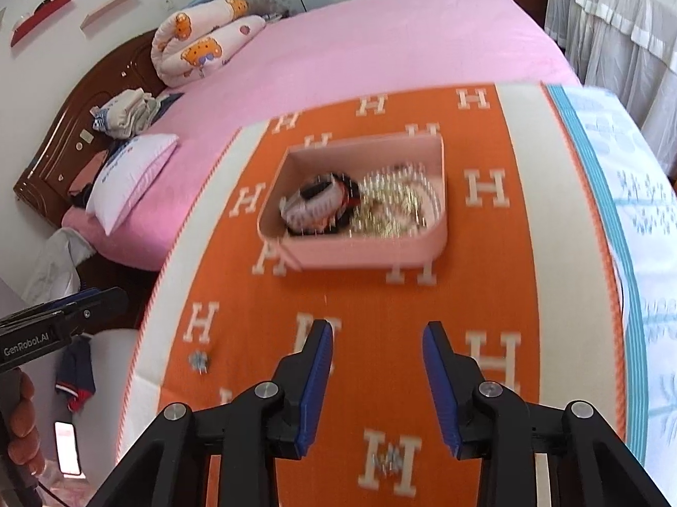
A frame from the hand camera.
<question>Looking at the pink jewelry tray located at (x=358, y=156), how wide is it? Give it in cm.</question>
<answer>22.0 cm</answer>
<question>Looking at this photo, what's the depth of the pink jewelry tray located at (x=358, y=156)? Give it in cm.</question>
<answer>40.1 cm</answer>
